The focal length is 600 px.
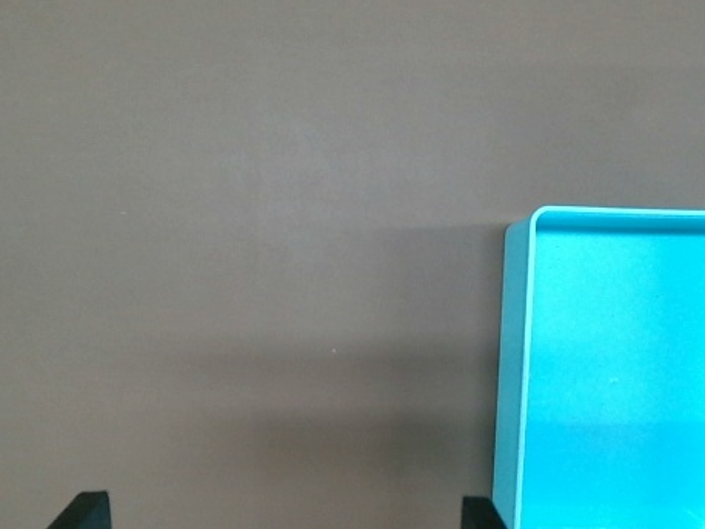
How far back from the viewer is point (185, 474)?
57.0cm

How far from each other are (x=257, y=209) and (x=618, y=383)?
15.14 inches

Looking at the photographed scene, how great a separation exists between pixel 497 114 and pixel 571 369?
0.831ft

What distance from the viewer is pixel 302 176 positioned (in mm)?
565

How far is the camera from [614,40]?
0.569 metres

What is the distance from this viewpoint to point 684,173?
0.575 metres

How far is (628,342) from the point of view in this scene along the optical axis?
57.6cm

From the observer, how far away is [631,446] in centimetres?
58.0

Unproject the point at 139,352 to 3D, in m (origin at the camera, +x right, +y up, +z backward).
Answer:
(-0.206, -0.086, -0.565)

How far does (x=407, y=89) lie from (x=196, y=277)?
266 mm

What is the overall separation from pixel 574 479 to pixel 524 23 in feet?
1.436

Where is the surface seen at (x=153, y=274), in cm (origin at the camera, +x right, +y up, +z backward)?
(-19.1, -1.0, -56.3)

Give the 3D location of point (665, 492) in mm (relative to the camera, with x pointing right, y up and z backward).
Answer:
(308, -225, -582)

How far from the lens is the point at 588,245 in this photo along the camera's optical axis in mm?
572

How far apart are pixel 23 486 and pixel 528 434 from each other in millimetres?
501

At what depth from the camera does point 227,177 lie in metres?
0.563

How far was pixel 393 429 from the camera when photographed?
57.4cm

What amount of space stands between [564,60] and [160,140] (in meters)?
0.384
